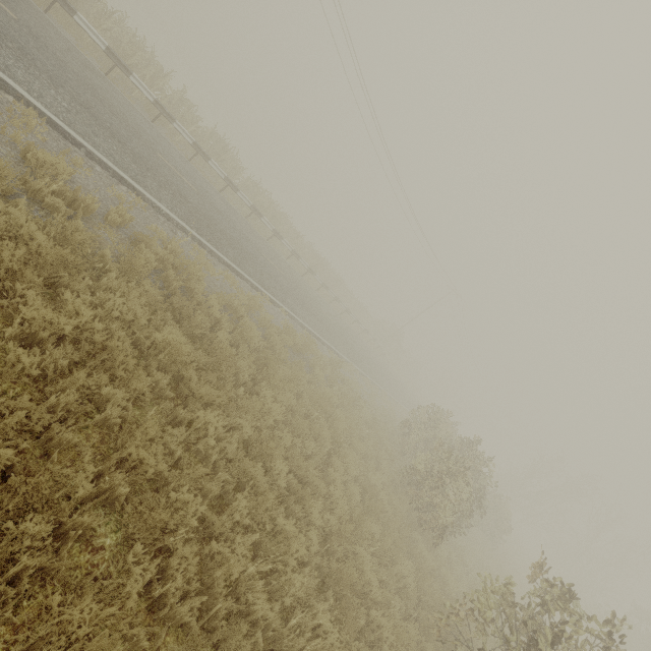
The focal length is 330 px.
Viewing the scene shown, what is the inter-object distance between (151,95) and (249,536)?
52.8ft

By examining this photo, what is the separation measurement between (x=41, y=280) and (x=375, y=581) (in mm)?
7490

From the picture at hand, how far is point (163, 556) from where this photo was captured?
3.84 metres

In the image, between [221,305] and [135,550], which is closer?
[135,550]

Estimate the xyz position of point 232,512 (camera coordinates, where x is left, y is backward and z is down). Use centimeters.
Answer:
(134, -470, 270)

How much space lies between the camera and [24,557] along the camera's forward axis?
8.35 feet

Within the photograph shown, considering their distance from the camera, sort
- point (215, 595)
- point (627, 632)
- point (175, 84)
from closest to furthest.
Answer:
point (215, 595), point (627, 632), point (175, 84)

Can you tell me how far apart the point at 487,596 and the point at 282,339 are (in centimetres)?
829

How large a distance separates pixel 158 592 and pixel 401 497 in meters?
8.99

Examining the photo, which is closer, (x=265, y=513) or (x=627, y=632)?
(x=265, y=513)

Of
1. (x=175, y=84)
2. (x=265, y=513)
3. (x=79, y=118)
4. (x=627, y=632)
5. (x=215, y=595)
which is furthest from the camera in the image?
(x=175, y=84)

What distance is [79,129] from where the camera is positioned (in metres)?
7.75

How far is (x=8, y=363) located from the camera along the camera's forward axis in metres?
3.48

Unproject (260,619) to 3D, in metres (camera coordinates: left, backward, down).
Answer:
(0.83, -4.17, 3.77)

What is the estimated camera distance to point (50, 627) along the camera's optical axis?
2479mm

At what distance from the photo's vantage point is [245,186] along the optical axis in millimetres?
20422

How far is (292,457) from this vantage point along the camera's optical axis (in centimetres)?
707

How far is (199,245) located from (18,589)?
9.00m

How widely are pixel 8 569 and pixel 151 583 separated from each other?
1.28m

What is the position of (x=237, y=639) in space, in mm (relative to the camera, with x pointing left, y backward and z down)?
(1011, -3740, 3606)

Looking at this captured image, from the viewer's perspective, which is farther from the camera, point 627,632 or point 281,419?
point 627,632
